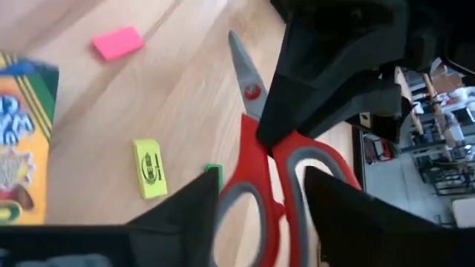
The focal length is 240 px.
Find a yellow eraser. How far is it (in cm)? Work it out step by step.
Location: (152, 182)
Edge pixels: (144, 139), (155, 196)
Size in the image = √((155 − 144)² + (196 − 139)²) = 58 px
Physical size ≈ 4.7 cm
Depth = focal length × physical size / size in the image = 240 × 4.7 / 58 = 19.4 cm
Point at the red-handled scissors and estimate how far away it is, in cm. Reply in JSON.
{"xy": [299, 147], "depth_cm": 11.3}
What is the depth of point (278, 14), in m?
0.493
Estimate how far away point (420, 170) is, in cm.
331.8
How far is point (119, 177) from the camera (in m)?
0.183
